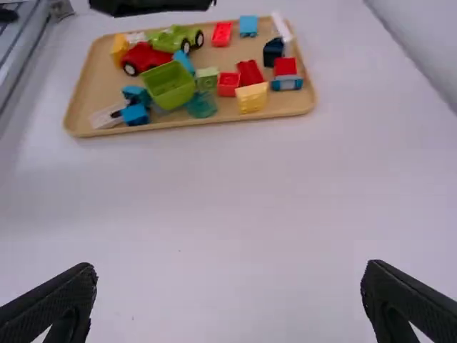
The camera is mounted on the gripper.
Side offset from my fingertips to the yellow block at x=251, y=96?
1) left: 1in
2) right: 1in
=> 2) right: 1in
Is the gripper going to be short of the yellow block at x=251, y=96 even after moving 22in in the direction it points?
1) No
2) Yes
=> 1) No
